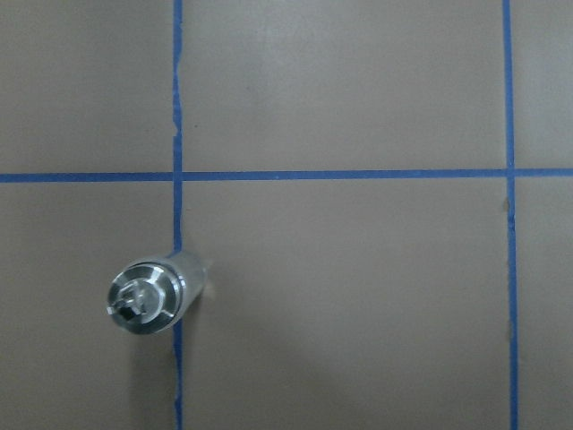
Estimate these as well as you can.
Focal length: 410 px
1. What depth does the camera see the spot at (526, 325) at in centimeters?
51.2 centimetres.
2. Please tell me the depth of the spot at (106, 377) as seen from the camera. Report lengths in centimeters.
46.0 centimetres.
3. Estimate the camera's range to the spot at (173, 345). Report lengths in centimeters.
46.8 centimetres.
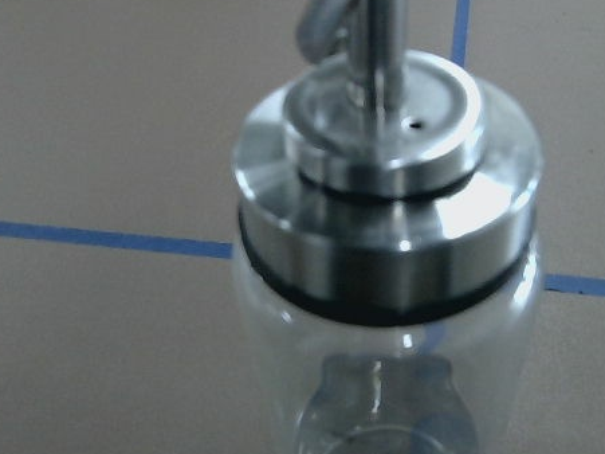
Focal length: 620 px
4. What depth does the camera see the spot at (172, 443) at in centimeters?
24.6 centimetres.
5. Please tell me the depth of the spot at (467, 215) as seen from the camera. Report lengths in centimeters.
9.0 centimetres.
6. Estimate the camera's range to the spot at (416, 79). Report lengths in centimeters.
10.1 centimetres.
